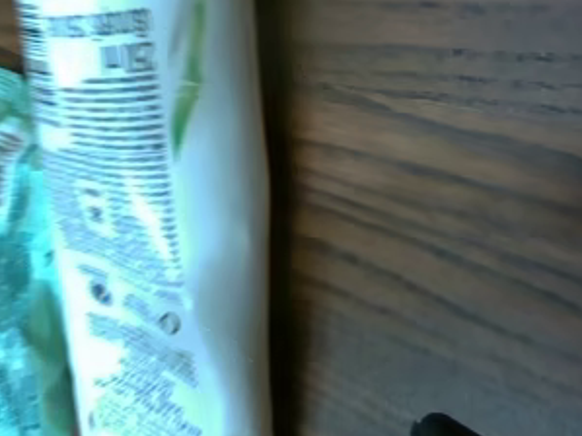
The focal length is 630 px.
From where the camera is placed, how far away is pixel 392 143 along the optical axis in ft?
0.459

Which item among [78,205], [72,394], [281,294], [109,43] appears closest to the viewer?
[109,43]

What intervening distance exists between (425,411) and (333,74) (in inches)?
3.10

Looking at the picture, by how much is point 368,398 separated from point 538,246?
0.177 feet

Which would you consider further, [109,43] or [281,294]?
[281,294]

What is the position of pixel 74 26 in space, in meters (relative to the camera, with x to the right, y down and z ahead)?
(-0.043, -0.038, 0.119)

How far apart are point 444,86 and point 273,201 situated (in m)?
0.047

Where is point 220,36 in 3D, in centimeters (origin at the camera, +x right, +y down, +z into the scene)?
(-1.4, -3.5, 12.1)

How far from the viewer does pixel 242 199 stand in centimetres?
13.4

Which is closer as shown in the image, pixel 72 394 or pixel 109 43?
pixel 109 43

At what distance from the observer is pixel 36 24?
0.403 feet

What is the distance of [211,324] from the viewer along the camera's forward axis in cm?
13.9

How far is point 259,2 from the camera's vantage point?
0.477 feet

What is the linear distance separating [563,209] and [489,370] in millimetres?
38

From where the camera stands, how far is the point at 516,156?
5.11 inches

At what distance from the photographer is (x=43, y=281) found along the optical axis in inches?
6.88

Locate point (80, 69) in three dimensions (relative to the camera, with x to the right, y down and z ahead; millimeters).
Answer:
(-42, -30, 122)

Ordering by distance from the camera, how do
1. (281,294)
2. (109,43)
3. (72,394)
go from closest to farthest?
(109,43) < (281,294) < (72,394)

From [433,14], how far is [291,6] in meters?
0.031

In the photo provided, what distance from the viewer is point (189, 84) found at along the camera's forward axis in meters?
0.121

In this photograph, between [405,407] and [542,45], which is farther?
[405,407]

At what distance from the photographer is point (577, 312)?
132 millimetres

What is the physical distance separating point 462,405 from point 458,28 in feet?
0.262
